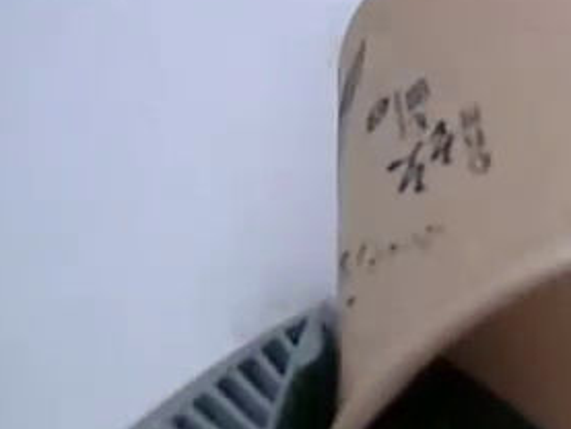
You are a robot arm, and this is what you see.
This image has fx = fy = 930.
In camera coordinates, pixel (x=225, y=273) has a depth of 35.0 centimetres.
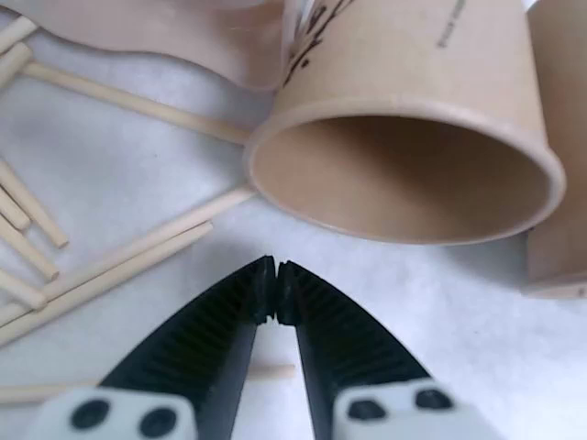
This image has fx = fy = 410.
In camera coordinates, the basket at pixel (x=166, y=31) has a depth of 15.5 centimetres.
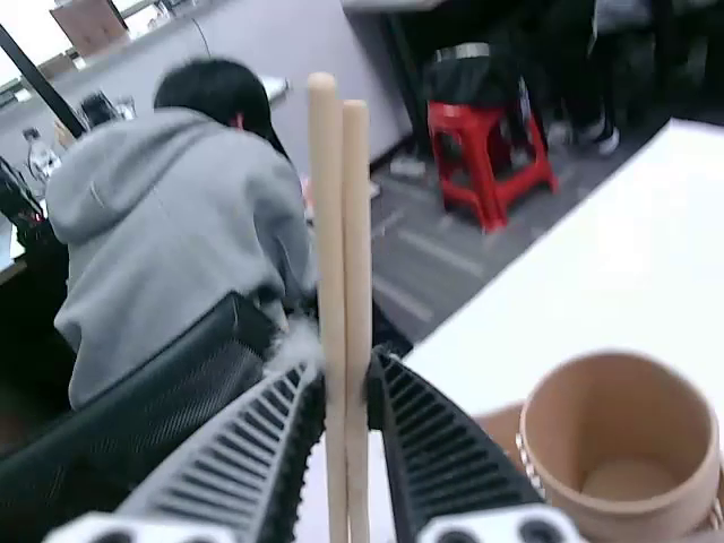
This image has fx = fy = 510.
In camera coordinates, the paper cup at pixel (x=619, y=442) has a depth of 28.1 centimetres.
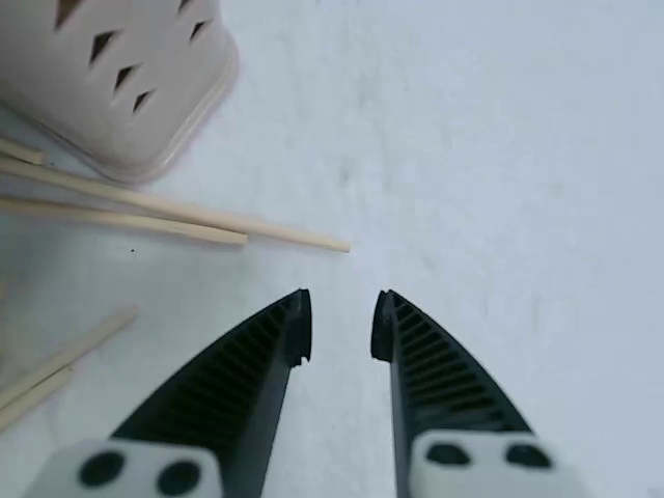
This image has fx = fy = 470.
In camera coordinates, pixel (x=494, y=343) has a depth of 19.8 centimetres.
